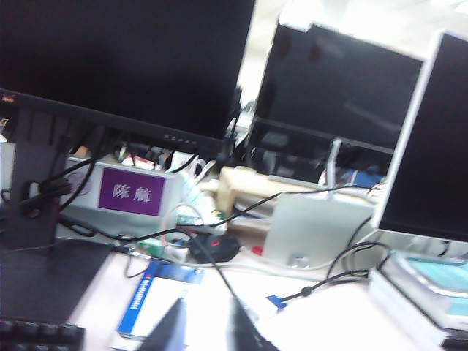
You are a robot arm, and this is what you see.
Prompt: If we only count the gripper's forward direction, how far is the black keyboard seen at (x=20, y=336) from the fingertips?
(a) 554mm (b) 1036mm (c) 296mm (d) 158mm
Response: (d)

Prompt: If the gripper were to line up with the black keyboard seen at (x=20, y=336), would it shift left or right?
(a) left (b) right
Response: (a)

